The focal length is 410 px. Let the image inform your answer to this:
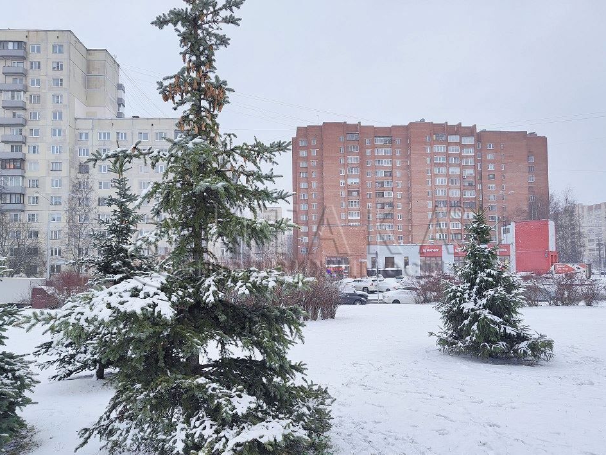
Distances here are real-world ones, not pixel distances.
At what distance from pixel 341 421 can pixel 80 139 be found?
191ft

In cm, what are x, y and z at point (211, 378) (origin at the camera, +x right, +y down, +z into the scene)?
(-86, 143, 390)

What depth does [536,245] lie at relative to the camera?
111 feet

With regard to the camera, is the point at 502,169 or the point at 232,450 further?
the point at 502,169

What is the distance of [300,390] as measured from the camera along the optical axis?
4258 millimetres

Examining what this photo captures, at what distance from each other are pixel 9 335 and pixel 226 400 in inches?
543

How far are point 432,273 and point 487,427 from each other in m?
21.1

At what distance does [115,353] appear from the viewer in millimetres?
3425

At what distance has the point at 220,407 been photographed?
3460 mm

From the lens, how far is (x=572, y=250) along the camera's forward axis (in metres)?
64.6

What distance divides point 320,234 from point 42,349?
199 ft

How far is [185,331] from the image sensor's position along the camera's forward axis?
3.53 m

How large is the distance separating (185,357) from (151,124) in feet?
179

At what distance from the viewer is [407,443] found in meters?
4.81

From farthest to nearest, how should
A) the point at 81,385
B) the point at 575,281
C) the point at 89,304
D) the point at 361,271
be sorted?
the point at 361,271 > the point at 575,281 > the point at 81,385 > the point at 89,304

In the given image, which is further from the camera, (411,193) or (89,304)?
(411,193)

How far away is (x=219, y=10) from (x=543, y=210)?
243 feet

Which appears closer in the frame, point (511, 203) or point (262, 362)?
point (262, 362)

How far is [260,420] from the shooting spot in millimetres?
3678

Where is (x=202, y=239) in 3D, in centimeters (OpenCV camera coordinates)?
(-103, 12, 424)

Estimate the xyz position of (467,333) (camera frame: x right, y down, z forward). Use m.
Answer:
(3.59, 2.31, 9.05)

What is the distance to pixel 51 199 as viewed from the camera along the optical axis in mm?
52052

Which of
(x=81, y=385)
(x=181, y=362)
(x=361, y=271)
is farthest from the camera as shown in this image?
(x=361, y=271)
